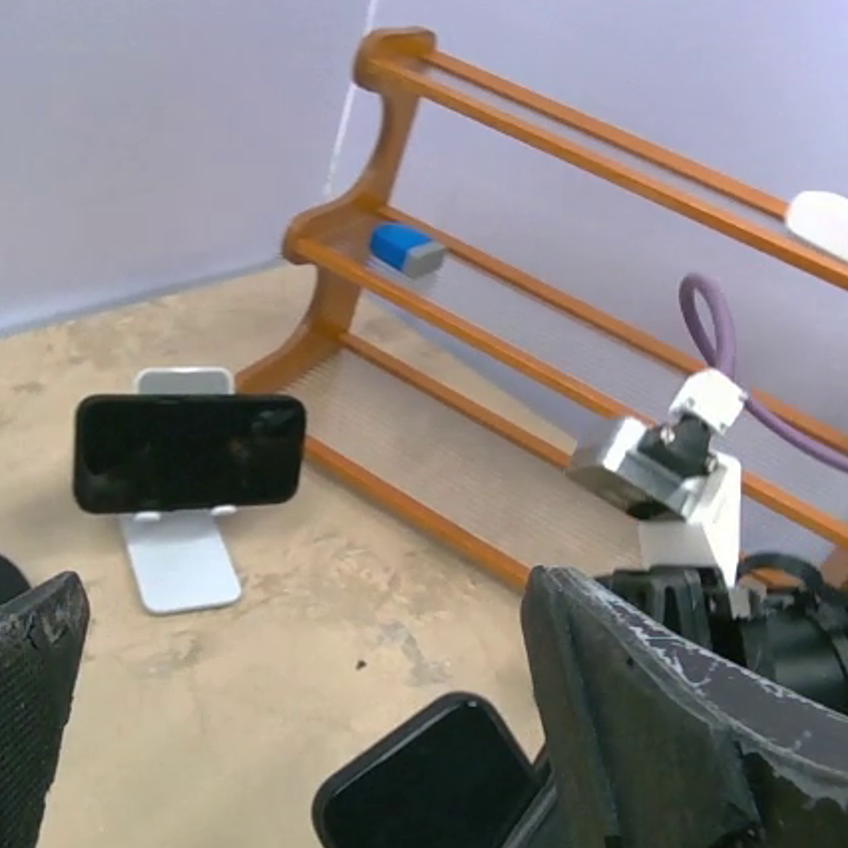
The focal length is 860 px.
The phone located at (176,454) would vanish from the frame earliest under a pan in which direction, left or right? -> right
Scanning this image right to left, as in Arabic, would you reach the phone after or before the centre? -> after
